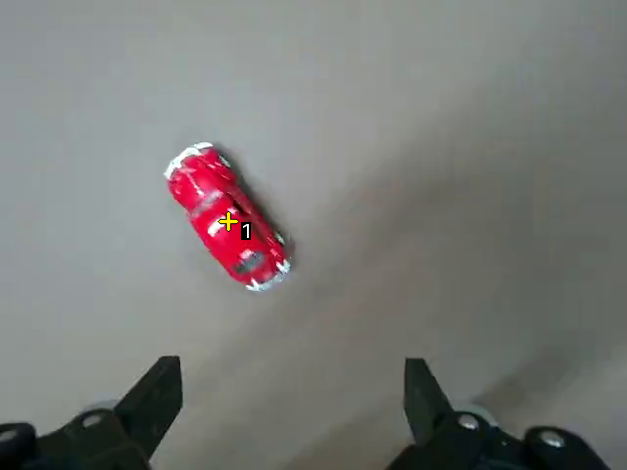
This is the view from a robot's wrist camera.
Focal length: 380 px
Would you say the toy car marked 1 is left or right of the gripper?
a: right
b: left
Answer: b
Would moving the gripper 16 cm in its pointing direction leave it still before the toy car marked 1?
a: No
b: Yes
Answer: a
